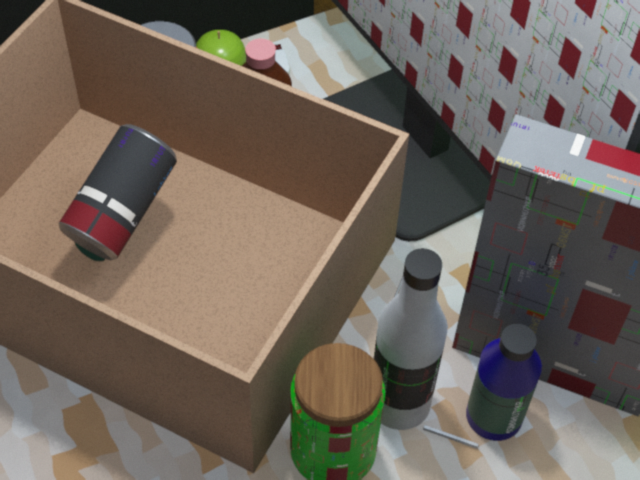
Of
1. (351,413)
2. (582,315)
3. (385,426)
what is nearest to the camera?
(351,413)

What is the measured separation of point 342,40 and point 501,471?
576 mm

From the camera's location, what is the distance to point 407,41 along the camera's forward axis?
1171 millimetres

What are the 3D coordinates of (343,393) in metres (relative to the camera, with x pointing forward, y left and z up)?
(0.946, -0.019, -0.127)

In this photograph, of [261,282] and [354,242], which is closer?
[354,242]

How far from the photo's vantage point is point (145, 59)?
117.1cm

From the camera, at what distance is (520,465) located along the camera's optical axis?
105.8 centimetres

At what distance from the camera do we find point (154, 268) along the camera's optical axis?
3.850 feet

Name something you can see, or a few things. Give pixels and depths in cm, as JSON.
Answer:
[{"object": "jar", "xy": [336, 413], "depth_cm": 93.5}]

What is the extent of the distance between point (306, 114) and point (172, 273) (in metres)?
0.217

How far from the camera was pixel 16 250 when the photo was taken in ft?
3.878

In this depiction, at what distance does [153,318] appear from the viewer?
1.138m

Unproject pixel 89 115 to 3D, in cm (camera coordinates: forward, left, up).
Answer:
(129.4, 26.1, 14.1)

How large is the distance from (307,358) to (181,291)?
0.778ft

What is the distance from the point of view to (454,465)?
3.465ft

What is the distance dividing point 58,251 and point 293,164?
0.259 m

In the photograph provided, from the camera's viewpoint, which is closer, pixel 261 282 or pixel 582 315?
pixel 582 315

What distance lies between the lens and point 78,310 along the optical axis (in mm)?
966
